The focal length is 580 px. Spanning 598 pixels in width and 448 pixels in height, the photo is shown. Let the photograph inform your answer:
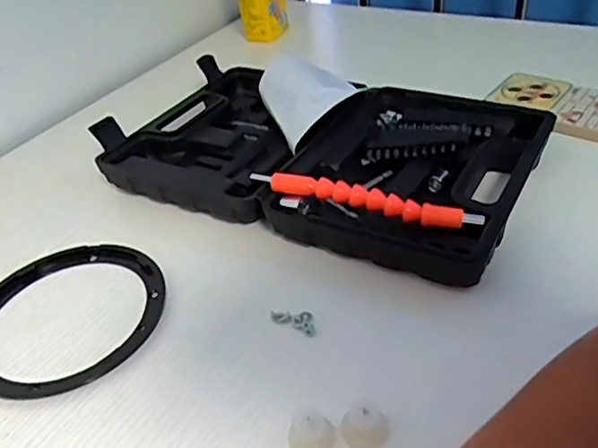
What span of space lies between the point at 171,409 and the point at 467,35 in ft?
2.030

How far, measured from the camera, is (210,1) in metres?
1.107

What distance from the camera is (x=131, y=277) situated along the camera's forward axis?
0.426m

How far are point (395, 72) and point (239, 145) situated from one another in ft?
1.704

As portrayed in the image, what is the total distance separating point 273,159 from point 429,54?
1.438 feet

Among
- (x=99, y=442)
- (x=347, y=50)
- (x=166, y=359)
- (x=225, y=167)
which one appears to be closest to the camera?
(x=99, y=442)

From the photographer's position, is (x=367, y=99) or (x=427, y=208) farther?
(x=367, y=99)

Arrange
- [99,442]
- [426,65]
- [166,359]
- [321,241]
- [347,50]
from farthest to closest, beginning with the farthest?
[347,50]
[426,65]
[321,241]
[166,359]
[99,442]

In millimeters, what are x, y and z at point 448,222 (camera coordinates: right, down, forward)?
(102, -1, 393)

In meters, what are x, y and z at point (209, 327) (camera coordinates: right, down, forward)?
(-0.058, 0.067, 0.378)

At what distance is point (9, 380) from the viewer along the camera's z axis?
0.365 meters

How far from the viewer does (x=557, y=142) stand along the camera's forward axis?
523mm

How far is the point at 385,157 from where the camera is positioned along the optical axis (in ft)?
1.562

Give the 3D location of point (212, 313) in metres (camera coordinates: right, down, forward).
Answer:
(-0.057, 0.059, 0.389)

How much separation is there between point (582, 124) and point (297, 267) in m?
0.294

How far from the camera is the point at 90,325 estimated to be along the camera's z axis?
395mm

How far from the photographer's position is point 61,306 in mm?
414

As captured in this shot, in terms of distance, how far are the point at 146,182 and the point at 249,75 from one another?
21.1 cm

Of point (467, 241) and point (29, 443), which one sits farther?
point (467, 241)

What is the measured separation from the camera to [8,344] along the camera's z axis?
1.275 feet

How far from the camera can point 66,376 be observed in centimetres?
36.3

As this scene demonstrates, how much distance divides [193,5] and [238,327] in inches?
36.11

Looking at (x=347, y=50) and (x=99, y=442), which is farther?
(x=347, y=50)
